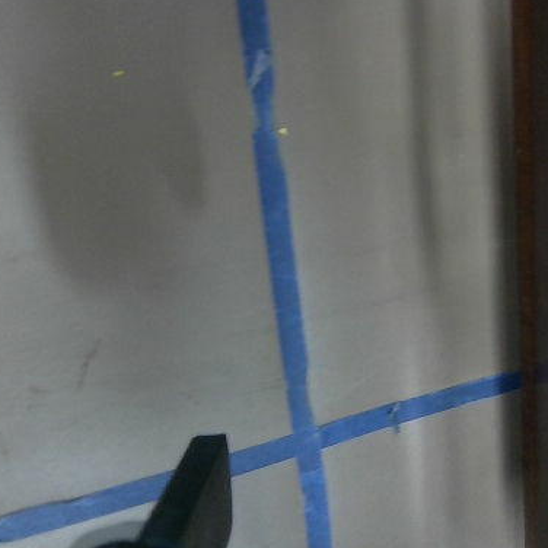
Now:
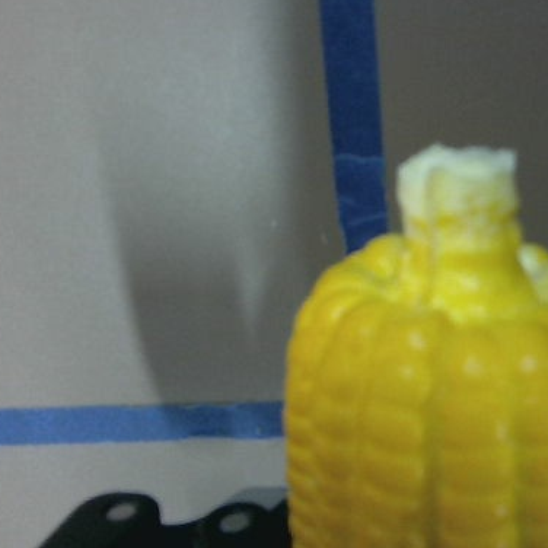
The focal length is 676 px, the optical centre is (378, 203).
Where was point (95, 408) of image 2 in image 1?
out of view
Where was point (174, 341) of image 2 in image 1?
out of view
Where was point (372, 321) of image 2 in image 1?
out of view
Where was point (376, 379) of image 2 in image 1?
out of view
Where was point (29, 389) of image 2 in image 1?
out of view
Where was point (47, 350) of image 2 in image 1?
out of view
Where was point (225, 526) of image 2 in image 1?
on the gripper
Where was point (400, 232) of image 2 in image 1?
out of view
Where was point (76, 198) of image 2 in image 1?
out of view
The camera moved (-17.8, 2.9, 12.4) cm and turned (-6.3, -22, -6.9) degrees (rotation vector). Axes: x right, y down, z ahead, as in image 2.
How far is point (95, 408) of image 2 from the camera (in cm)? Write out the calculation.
Match in image 1: out of view, so can't triangulate
Estimated depth: about 15.6 cm
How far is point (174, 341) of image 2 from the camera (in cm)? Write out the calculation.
Match in image 1: out of view, so can't triangulate
Estimated depth: about 15.0 cm
